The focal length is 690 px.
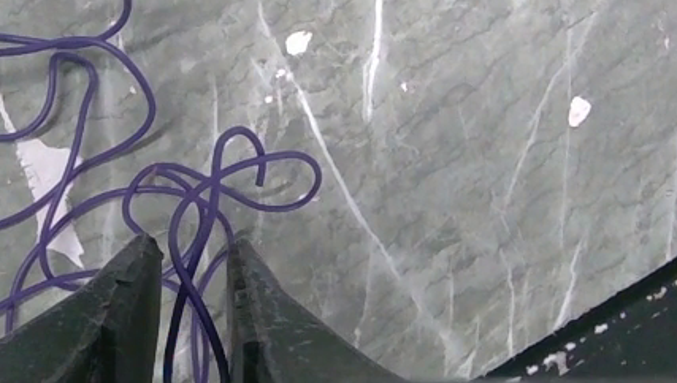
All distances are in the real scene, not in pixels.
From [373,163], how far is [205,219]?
0.056m

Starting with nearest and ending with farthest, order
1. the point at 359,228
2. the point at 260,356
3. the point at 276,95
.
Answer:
the point at 260,356, the point at 276,95, the point at 359,228

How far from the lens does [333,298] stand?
22.2 cm

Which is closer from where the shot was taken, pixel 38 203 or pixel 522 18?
pixel 38 203

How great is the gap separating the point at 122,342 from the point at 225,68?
0.114 metres

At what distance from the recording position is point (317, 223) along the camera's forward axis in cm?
21.4

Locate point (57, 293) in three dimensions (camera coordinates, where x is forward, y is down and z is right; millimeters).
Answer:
(182, 29, -78)

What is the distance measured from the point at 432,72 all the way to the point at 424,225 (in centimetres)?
5.0

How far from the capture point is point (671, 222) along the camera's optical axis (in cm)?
28.0

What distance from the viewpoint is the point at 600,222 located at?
0.264 m

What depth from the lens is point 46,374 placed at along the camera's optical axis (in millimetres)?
72

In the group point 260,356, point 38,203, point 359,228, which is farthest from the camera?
point 359,228

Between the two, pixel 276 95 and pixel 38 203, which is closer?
pixel 38 203

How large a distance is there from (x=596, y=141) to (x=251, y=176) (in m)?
0.128

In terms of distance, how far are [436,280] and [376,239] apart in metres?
0.028

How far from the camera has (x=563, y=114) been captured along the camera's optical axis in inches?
9.75

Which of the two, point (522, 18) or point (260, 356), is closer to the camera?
point (260, 356)

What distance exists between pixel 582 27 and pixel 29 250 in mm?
192

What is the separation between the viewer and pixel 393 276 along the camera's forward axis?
0.230 m

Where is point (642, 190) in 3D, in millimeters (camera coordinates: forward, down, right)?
(271, -1, 109)

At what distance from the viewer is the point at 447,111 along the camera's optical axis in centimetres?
22.7

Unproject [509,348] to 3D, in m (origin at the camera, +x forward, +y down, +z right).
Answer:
(0.257, 0.056, 0.059)

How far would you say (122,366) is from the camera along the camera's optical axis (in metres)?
0.094
